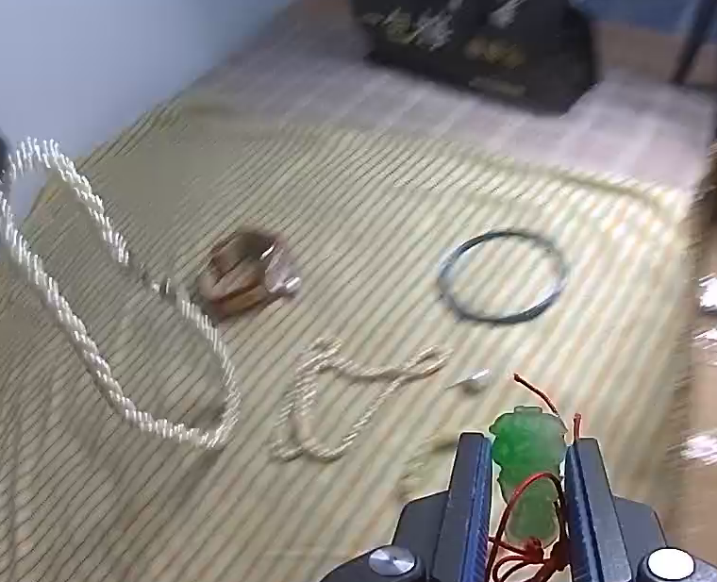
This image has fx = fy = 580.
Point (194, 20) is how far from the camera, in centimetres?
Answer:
59.6
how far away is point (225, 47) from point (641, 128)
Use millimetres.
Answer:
487
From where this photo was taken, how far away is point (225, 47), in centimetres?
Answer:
64.5
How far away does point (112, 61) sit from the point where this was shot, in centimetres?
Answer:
54.1
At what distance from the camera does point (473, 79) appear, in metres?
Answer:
0.456
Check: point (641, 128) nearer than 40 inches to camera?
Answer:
yes
